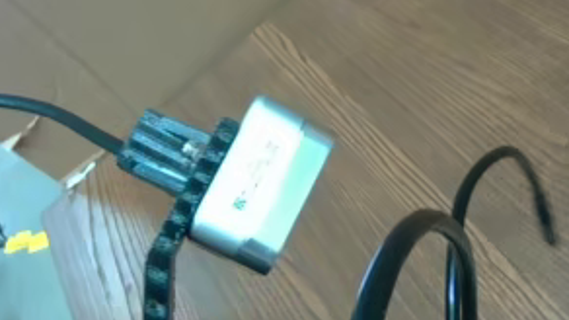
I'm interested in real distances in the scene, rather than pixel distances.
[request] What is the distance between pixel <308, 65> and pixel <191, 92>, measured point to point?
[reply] It's about 7.3 inches.
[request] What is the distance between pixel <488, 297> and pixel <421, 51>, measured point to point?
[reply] It's about 12.7 inches.
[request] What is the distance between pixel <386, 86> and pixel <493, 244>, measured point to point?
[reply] It's about 9.8 inches.
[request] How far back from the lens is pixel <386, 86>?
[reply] The depth is 29.0 inches.
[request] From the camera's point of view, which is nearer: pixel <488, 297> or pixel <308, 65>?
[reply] The nearer one is pixel <488, 297>.
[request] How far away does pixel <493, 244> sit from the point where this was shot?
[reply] Approximately 22.1 inches.
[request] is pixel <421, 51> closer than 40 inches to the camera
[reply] yes
